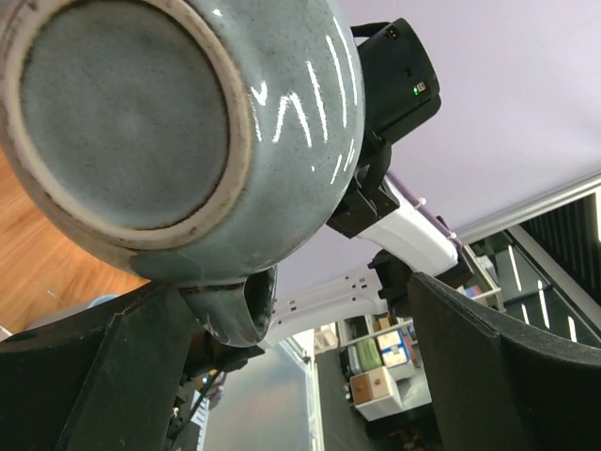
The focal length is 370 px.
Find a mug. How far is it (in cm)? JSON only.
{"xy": [184, 135], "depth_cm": 7.3}
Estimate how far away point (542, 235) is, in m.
4.113
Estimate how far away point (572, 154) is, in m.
0.754
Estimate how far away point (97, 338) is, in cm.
7.5
